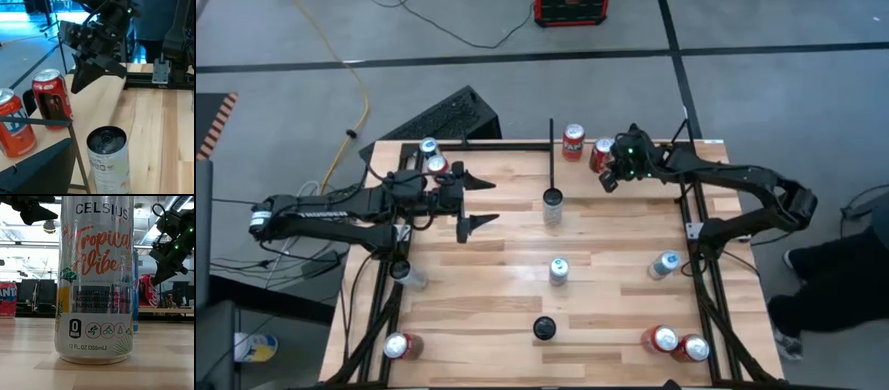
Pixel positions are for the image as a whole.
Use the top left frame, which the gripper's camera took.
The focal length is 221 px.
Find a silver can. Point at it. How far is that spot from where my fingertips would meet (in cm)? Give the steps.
Where the fingertips would meet: at (149, 148), depth ≈ 11.0 cm
Silver can: at (109, 169), depth ≈ 29.1 cm
Forward = object depth - fingertip depth = 29.1 - 11.0 = 18.1 cm
Right of the fingertips ≈ -3.5 cm
Down from the fingertips ≈ 5.9 cm
Distance = √(forward² + right² + down²) = √(18.1² + (-3.5)² + 5.9²) = 19.4 cm
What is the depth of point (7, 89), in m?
0.387
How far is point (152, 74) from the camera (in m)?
0.774
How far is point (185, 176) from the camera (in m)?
0.438
